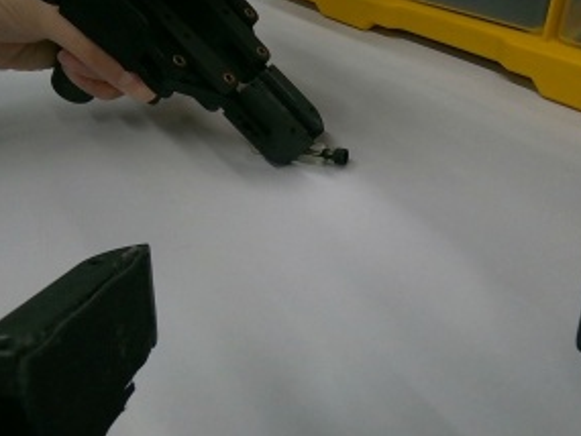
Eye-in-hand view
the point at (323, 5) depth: 0.344 metres
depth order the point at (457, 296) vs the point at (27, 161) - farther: The point at (27, 161)
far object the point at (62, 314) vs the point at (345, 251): The point at (345, 251)
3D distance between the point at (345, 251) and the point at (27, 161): 0.206 metres
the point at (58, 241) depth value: 0.219 metres
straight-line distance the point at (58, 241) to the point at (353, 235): 0.142 metres
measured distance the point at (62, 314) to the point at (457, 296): 0.133 metres
